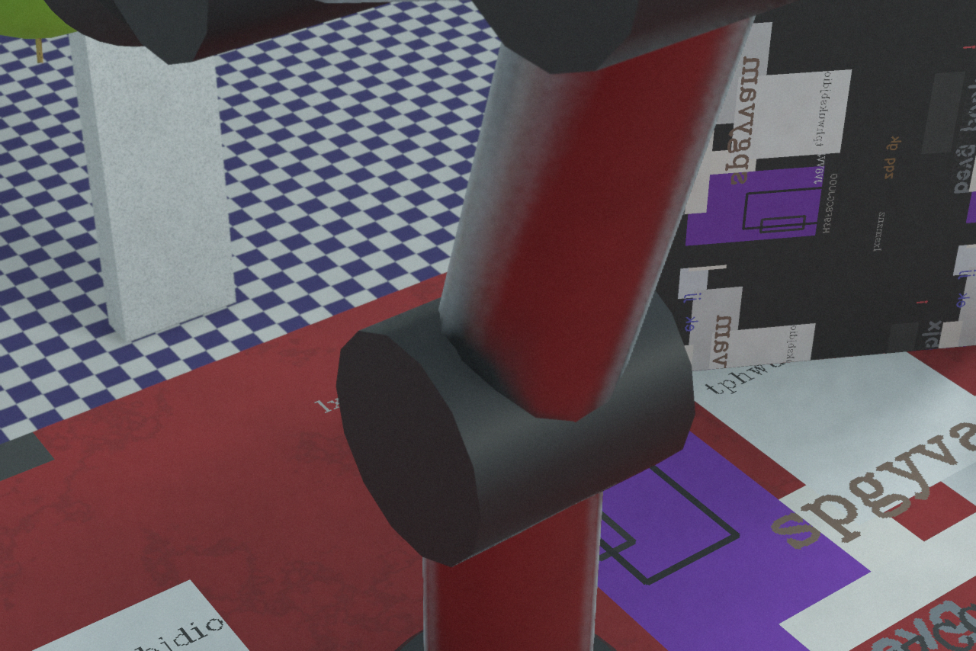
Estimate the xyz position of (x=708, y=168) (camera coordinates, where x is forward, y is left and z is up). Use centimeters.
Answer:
(74.9, -9.4, 6.7)

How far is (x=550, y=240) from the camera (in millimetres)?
436

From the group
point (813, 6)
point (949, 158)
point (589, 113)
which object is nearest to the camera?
point (589, 113)

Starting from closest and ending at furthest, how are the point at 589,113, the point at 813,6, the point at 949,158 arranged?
the point at 589,113 < the point at 813,6 < the point at 949,158

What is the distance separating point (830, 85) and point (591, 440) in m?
0.29

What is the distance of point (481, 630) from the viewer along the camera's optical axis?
0.54 m

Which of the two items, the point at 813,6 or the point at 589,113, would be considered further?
the point at 813,6

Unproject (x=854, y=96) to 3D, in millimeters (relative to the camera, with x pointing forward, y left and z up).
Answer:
(740, -154, 97)

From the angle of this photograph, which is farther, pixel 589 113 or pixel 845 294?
pixel 845 294

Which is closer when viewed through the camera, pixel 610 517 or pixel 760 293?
pixel 610 517

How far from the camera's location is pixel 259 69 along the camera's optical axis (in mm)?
2936

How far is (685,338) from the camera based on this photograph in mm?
800

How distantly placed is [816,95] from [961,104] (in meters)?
0.07

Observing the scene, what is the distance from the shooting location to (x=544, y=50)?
0.38 metres

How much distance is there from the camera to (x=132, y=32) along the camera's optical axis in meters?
0.56

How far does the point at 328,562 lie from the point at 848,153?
28.2cm

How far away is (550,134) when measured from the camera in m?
0.41

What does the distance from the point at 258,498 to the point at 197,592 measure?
0.06m

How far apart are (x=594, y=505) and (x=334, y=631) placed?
7.12 inches

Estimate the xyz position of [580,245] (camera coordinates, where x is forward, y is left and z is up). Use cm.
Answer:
(43.5, -2.3, 2.0)

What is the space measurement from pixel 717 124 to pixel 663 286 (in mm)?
82

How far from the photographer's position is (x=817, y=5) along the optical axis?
712 mm

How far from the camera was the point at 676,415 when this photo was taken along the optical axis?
51.6cm
